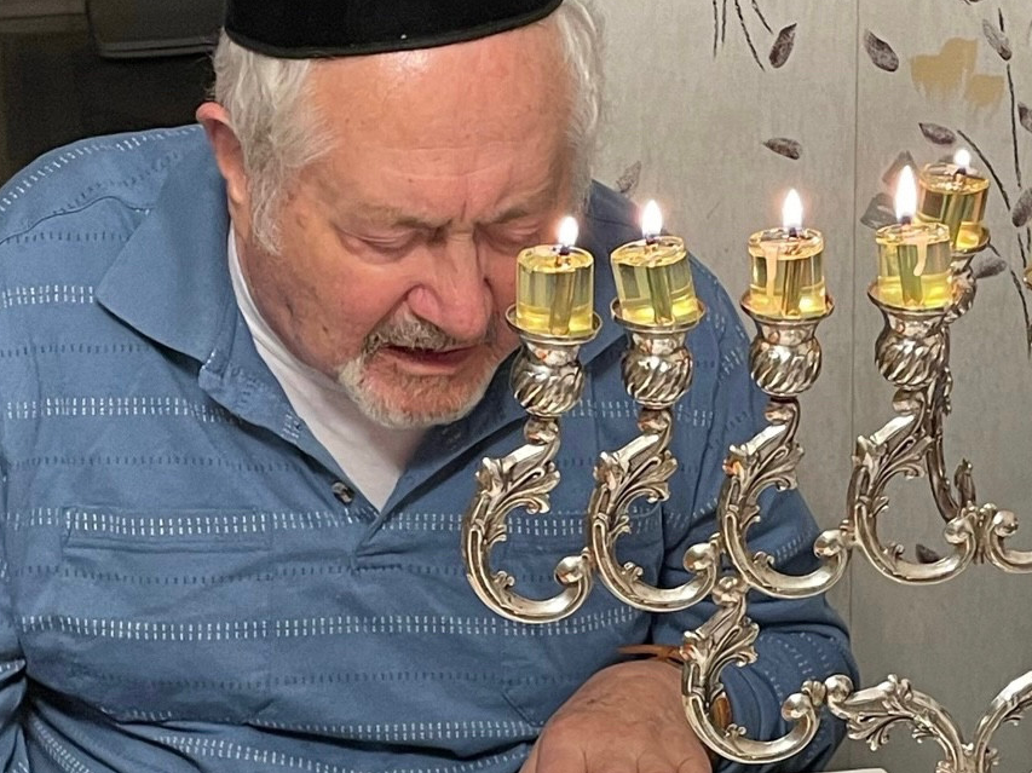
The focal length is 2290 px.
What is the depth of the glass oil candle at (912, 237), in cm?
91.8
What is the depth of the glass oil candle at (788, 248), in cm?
92.1
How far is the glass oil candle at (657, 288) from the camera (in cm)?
92.4
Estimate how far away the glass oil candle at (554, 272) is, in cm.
92.4
